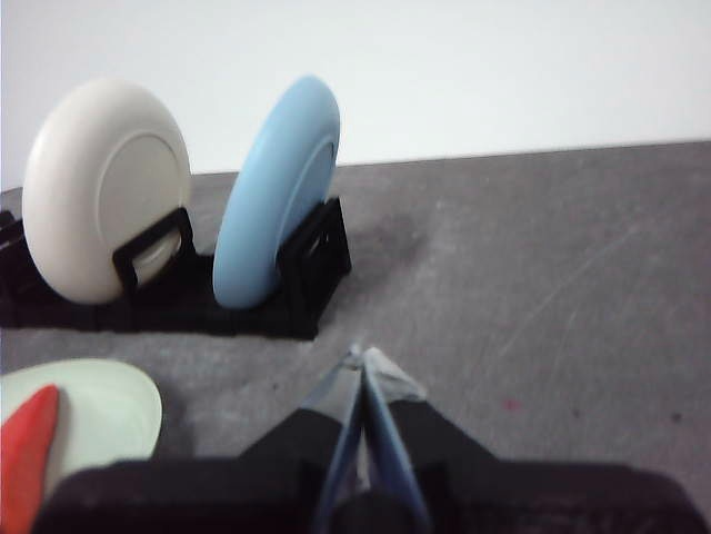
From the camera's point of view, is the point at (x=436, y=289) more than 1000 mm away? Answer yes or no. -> No
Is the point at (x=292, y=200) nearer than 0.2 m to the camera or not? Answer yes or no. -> No
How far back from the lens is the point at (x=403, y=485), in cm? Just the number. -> 8.1
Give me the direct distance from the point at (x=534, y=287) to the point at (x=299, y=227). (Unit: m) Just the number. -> 0.201
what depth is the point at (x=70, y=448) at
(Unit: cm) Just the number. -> 33.2
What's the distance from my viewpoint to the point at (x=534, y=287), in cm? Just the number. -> 41.9
